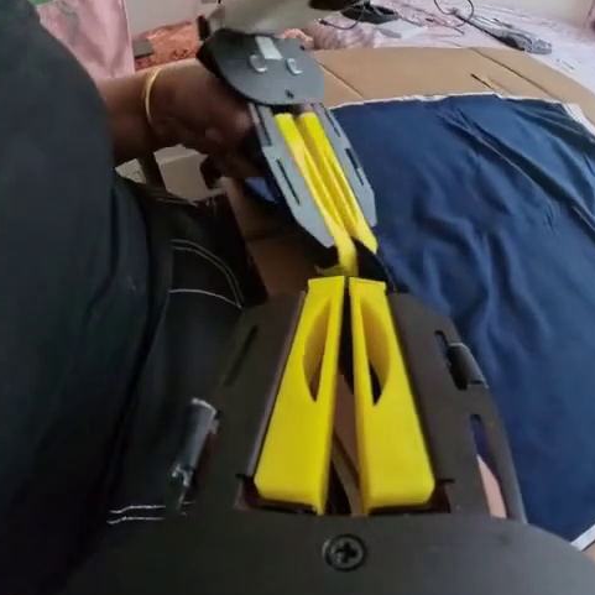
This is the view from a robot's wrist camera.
How much further from the lens than the point at (x=502, y=579) is the point at (x=118, y=433)? Roughly is fine. Roughly 16 cm.
What is the depth value of the point at (x=186, y=387)? Roughly is fine. Roughly 23 cm from the viewpoint.
how far away is the point at (x=269, y=490) from the camera in this shot
Roughly is fine. Its depth is about 6 cm.
In this image, which is closer: the point at (x=188, y=183) or the point at (x=248, y=224)? It's the point at (x=248, y=224).
Report the depth value at the point at (x=249, y=278). Roughly is fine. Around 33 cm.
